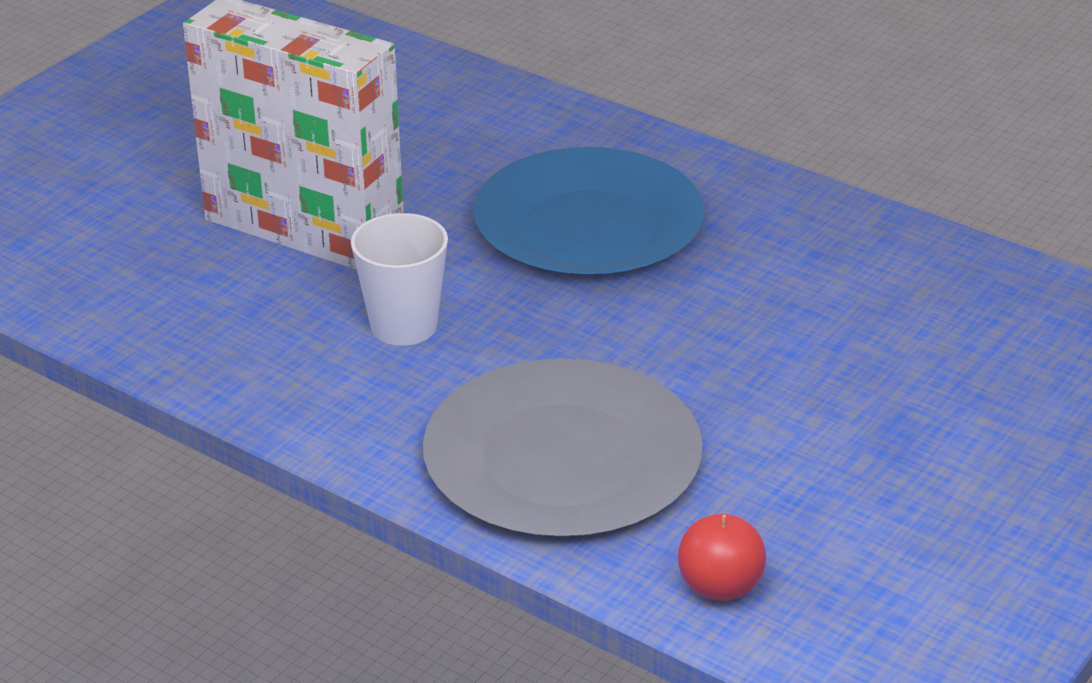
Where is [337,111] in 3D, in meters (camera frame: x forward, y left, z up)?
(1.905, 0.175, 0.193)

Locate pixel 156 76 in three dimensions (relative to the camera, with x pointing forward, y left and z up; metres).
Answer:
(2.271, 0.390, 0.265)

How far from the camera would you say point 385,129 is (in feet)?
6.363

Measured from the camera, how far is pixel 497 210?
204.6cm

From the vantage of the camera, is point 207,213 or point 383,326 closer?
point 383,326

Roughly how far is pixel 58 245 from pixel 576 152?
47.9cm

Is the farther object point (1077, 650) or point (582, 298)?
point (582, 298)

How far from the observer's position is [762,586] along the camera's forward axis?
1668mm

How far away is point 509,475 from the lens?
176.5 centimetres

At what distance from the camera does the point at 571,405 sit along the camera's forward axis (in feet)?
6.017

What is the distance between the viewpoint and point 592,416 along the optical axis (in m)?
1.823

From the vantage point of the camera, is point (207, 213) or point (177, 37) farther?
point (177, 37)

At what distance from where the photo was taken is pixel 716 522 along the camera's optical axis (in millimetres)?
1636

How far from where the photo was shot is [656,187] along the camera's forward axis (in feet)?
6.816

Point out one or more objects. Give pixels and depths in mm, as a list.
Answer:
- box [293,126]: 1941 mm

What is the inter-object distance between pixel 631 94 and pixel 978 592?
7.524 ft

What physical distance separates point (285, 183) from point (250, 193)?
45 mm

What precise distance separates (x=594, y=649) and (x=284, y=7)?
35.46 inches
